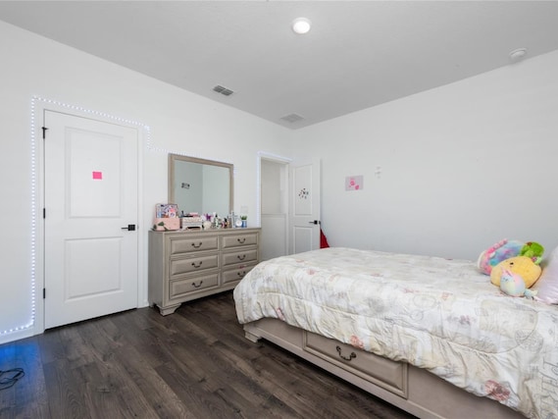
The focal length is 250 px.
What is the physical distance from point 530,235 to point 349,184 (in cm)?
213

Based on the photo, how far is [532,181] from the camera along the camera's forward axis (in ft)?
8.30

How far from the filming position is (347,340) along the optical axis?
1.52m

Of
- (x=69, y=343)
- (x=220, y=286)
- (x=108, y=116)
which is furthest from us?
(x=220, y=286)

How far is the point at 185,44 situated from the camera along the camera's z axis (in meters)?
2.40

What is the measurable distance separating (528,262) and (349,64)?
2.34 meters

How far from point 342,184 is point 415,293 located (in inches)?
111

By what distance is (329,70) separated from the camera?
9.11 feet

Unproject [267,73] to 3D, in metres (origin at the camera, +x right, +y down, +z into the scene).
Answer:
(-0.13, -1.56, 2.85)

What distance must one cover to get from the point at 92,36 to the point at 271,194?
11.7ft

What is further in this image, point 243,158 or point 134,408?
point 243,158

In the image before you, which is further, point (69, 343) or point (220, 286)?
point (220, 286)

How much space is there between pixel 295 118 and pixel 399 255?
2799 millimetres

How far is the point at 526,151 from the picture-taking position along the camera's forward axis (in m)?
2.56

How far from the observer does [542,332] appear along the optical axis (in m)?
1.01

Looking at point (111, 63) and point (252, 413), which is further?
point (111, 63)

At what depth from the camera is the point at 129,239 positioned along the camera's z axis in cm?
283

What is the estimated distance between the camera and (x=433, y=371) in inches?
47.7

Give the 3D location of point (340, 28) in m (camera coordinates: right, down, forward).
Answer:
(0.54, -1.56, 2.15)

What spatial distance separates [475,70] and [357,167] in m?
1.71

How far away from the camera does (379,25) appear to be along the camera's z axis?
211 cm

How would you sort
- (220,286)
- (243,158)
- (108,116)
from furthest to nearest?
1. (243,158)
2. (220,286)
3. (108,116)

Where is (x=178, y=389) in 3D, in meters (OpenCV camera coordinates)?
(-0.64, 1.14, 1.59)
